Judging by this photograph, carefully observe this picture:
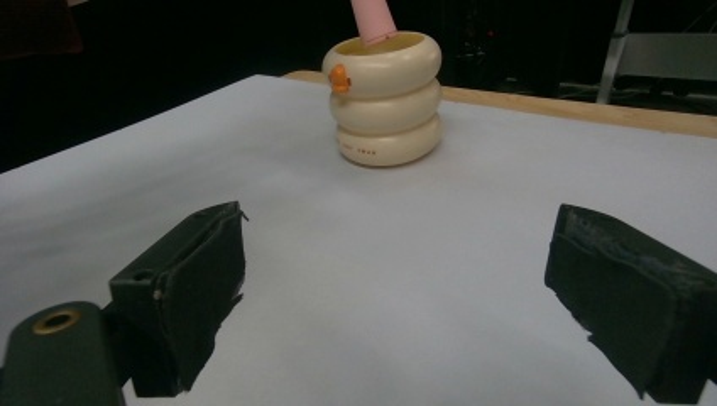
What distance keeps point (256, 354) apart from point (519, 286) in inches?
5.95

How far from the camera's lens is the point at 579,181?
0.281 metres

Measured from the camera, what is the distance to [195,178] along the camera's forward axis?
1.220 feet

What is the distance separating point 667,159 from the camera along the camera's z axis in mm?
288

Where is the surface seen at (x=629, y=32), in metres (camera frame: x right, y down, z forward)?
(0.988, -0.616, 1.326)

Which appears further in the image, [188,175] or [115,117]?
[115,117]

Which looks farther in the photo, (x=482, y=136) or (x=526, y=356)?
(x=482, y=136)

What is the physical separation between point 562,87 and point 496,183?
1.836m

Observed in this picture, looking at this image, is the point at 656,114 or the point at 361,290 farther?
the point at 656,114

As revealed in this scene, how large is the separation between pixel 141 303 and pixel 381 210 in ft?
0.754

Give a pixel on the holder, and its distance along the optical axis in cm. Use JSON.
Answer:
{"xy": [384, 102], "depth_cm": 29.8}

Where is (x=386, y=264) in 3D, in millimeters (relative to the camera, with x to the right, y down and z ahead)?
(18, 40, 237)

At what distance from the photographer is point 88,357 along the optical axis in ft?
0.171

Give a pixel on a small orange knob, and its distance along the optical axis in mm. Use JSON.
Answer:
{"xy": [340, 78], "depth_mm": 292}

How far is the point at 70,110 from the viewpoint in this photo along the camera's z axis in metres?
0.615

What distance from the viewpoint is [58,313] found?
0.201ft

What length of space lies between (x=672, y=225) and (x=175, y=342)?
11.15 inches

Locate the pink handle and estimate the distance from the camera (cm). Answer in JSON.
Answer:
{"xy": [372, 19], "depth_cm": 27.5}

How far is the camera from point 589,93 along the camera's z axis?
1.772 m

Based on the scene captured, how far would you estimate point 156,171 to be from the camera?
399 millimetres
